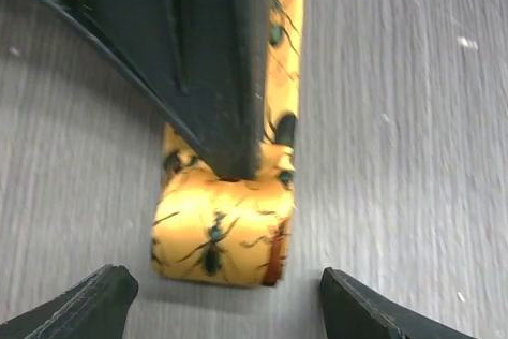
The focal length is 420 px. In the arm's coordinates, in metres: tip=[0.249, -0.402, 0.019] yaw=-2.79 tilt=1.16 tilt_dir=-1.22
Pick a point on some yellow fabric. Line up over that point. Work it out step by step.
Yellow fabric: pixel (220, 231)
Where the gripper would land: (225, 279)
Error right in the picture ≈ -0.001 m
Error up in the picture ≈ 0.012 m
Picture right, in the arm's axes = (cos(yaw), sin(yaw)) = (cos(-2.79), sin(-2.79)) = (-0.939, -0.344)
Picture up, in the arm's axes = (-sin(yaw), cos(yaw)) = (0.344, -0.939)
Move = error right × picture right + error up × picture up = -0.001 × (-0.939, -0.344) + 0.012 × (0.344, -0.939) = (0.005, -0.011) m
Target = tip + move = (0.249, -0.402) + (0.005, -0.011) = (0.254, -0.413) m
Distance to move = √(0.005² + (-0.011)²) = 0.012 m
Lined up to begin with (within 0.02 m)? 0.012 < 0.02, so yes
